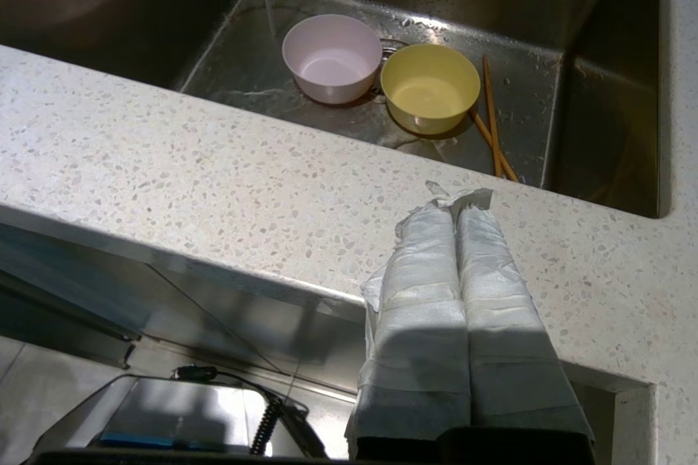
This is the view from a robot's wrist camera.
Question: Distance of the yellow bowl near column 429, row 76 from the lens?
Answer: The camera is 56.7 centimeters from the yellow bowl near column 429, row 76.

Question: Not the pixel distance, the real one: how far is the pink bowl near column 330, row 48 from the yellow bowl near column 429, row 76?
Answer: 13.8 centimeters or so.

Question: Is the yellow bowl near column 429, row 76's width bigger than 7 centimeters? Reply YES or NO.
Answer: YES

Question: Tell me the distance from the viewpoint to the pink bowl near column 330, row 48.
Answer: That's 57.6 centimeters.

